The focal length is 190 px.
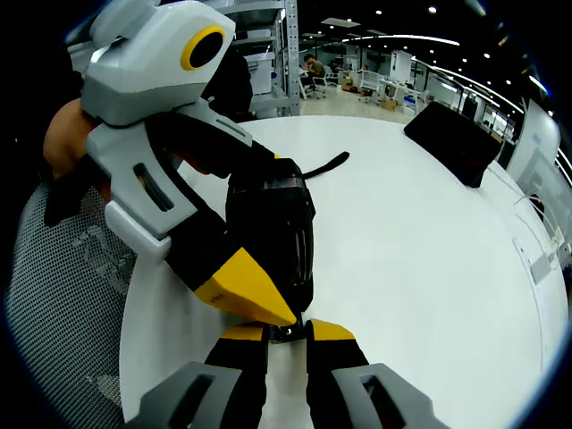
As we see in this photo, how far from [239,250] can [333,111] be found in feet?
10.365

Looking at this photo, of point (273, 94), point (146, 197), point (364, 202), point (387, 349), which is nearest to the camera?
point (146, 197)

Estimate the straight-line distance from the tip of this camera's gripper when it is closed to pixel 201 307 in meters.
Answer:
0.076

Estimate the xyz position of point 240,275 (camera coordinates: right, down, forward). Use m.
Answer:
(-0.020, 0.021, 0.078)

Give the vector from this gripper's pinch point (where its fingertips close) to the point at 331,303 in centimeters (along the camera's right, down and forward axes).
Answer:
(2.9, -0.3, 0.8)

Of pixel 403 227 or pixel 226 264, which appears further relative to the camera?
pixel 403 227

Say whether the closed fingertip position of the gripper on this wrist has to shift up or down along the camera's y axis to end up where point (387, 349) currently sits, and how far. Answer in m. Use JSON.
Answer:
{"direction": "down", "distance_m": 0.030}

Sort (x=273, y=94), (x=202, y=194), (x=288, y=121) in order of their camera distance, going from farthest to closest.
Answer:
(x=273, y=94) → (x=288, y=121) → (x=202, y=194)

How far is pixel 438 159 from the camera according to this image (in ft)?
0.926

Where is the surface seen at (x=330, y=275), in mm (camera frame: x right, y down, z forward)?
(35, 40, 148)

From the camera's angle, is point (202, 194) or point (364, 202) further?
point (202, 194)

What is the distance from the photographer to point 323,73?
3287 millimetres

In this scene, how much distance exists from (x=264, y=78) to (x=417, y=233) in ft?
3.905

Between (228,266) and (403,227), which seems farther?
(403,227)

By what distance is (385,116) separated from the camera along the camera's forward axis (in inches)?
99.53

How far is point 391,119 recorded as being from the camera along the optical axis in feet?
8.085

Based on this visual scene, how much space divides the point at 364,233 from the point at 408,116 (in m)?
4.129

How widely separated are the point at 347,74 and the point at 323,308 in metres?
5.108

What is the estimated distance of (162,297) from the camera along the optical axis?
0.449 feet

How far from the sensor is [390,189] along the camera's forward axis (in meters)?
0.214

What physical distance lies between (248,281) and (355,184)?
18.7 cm

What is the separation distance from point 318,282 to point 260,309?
0.073 meters

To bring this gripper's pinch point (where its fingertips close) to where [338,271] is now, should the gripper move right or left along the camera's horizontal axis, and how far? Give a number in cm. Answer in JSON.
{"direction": "right", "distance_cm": 3.8}

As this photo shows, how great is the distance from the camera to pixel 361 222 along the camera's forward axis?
181mm

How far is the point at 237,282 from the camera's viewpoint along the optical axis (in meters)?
0.076

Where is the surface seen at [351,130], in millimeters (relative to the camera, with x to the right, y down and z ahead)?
(128, -191, 329)

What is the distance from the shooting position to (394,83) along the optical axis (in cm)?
260.9
